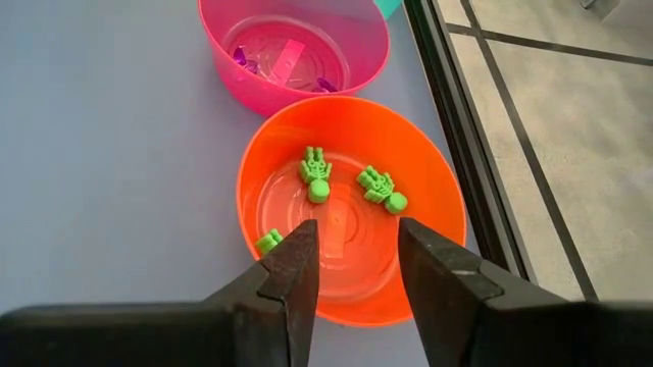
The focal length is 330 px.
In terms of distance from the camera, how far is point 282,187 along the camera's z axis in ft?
0.636

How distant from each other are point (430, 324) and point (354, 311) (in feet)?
0.290

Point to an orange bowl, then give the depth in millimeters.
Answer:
(429, 204), 194 millimeters

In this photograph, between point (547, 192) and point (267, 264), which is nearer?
point (267, 264)

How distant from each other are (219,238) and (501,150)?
154.5 cm

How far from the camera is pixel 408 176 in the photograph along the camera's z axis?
20.3 centimetres

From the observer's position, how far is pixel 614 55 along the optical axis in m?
2.176

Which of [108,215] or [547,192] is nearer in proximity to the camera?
[108,215]

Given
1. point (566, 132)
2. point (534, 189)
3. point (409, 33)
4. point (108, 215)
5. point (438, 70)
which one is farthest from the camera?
point (566, 132)

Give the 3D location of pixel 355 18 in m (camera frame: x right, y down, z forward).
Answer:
(0.022, -0.118, 0.238)

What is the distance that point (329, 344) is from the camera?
0.561 feet

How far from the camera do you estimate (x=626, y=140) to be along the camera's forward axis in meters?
1.787

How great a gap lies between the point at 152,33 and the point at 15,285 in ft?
0.533

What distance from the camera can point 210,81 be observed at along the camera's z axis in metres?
0.215

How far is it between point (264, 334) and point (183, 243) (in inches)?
5.40

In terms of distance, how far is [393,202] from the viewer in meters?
0.203

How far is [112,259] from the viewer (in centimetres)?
15.7

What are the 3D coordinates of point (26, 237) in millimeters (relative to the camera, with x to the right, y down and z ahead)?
(-137, 25, 151)
